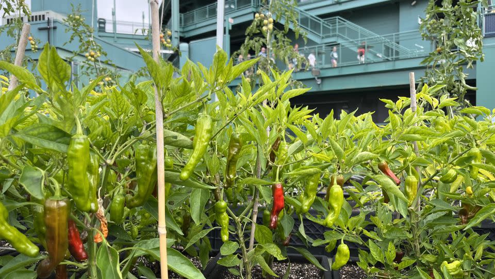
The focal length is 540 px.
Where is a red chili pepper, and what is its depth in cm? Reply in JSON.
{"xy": [276, 204], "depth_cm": 92.3}
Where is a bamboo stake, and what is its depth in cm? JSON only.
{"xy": [416, 168], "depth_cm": 106.4}
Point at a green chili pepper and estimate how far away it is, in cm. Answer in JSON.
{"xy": [79, 170], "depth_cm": 66.6}
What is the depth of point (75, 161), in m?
0.662
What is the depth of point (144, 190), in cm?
77.2
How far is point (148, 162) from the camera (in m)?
0.761
